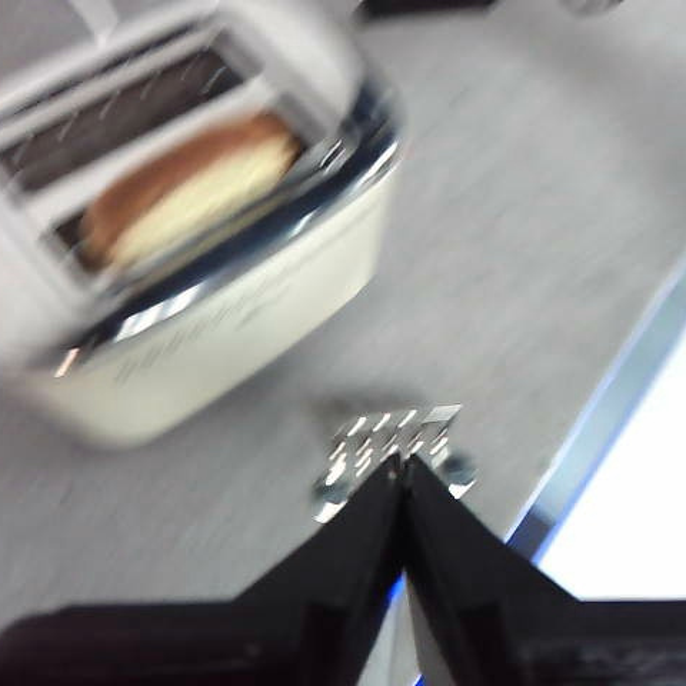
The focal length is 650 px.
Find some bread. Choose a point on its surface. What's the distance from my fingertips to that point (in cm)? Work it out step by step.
Where the fingertips would meet: pixel (407, 499), depth ≈ 12.3 cm
Bread: pixel (225, 167), depth ≈ 32.0 cm
Forward = object depth - fingertip depth = 32.0 - 12.3 = 19.7 cm
Right of the fingertips ≈ -8.8 cm
Down from the fingertips ≈ -11.6 cm
Total distance = √(forward² + right² + down²) = √(19.7² + (-8.8)² + (-11.6)²) = 24.5 cm
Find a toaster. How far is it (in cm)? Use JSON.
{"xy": [63, 93], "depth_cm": 33.1}
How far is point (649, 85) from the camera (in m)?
0.651
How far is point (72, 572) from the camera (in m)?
0.418
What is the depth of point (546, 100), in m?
0.624
